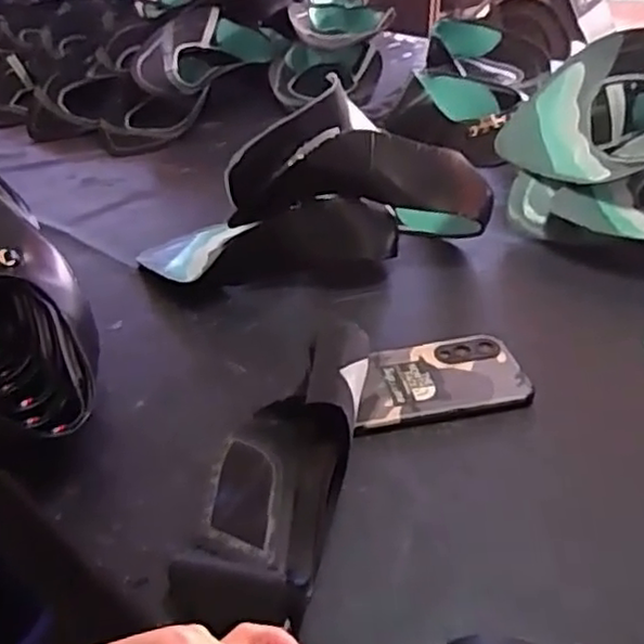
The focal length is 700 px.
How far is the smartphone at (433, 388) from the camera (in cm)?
55.7
